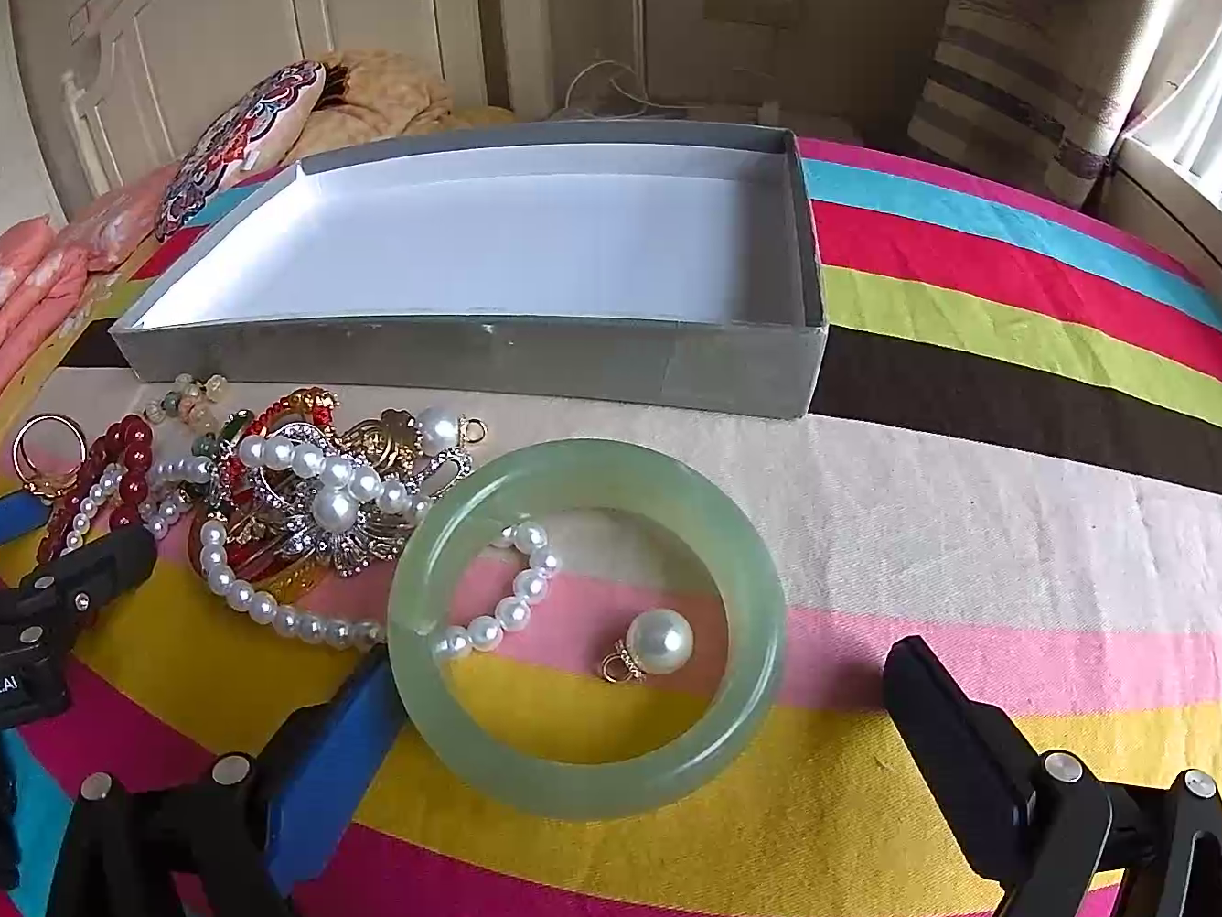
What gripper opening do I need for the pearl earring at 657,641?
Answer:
1.2 cm
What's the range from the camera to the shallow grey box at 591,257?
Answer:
20.5 cm
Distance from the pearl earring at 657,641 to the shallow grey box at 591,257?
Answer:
15.6 cm
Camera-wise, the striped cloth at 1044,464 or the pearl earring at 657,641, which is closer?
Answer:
the pearl earring
